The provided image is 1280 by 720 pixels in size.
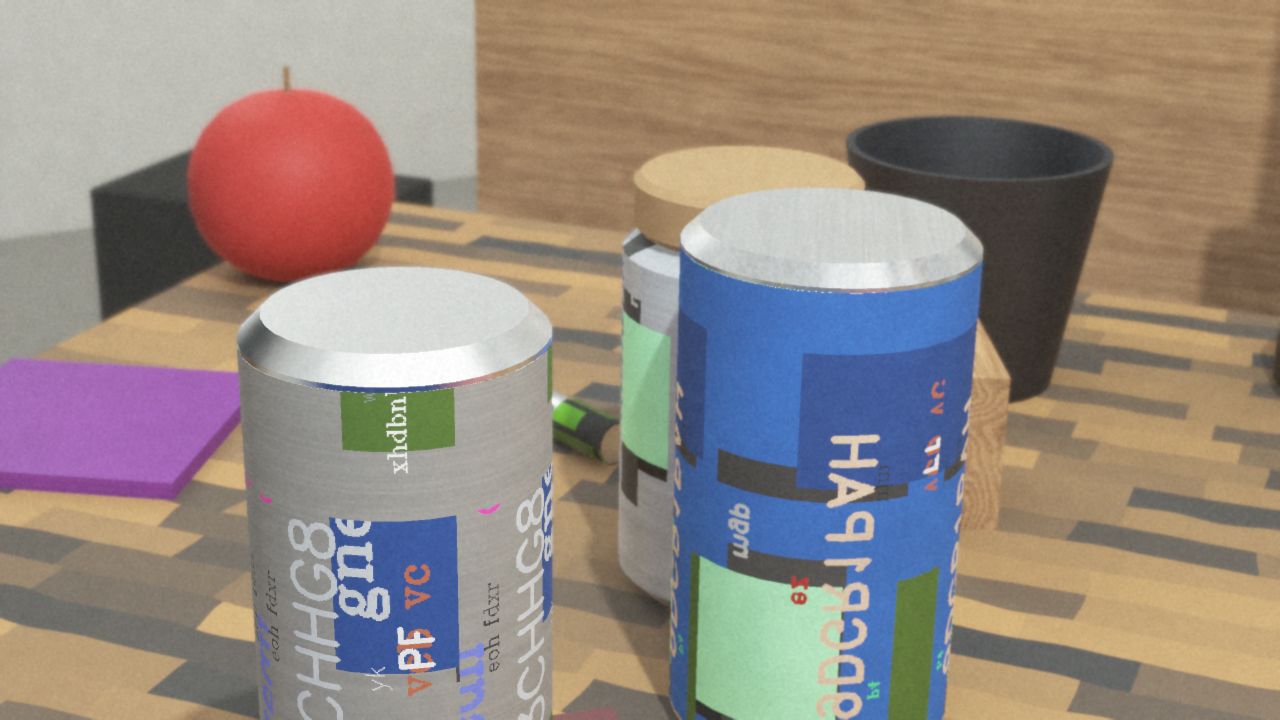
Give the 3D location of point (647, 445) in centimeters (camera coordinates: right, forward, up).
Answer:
(0.2, 48.5, -2.2)

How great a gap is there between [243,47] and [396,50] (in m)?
0.34

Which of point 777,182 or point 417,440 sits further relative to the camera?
point 777,182

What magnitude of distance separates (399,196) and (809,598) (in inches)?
83.47

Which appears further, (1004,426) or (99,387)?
(99,387)

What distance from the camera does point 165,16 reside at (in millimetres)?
3754

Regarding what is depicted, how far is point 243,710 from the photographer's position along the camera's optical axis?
45.1cm

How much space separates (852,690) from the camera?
0.42m

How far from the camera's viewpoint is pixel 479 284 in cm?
33.1

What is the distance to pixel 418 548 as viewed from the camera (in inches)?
12.05

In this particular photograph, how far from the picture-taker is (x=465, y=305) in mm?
321

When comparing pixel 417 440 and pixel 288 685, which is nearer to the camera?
pixel 417 440

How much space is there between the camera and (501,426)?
1.006 ft

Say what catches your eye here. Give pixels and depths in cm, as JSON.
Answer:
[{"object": "tile", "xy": [111, 426], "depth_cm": 59.8}]

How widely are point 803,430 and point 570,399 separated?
21.5cm

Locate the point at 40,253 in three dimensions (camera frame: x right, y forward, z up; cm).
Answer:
(-115.5, 364.2, 20.5)

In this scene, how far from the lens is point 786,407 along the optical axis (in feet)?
1.29

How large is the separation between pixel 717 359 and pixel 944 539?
67 mm
